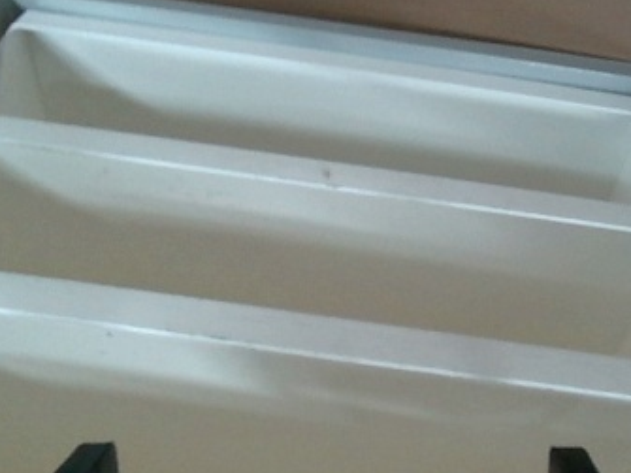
In terms of distance from the camera, does the spot at (x=588, y=423) exceed the spot at (x=202, y=98)? Yes or no? No.
Is the camera closer to the spot at (x=74, y=36) than to the spot at (x=8, y=293)? Yes or no? No.
What's the camera's distance to the spot at (x=177, y=202)? 244 millimetres.
What's the distance from my viewpoint to the spot at (x=579, y=227)? 224 millimetres.
What's the distance from my viewpoint to the spot at (x=93, y=389)? 201 millimetres.
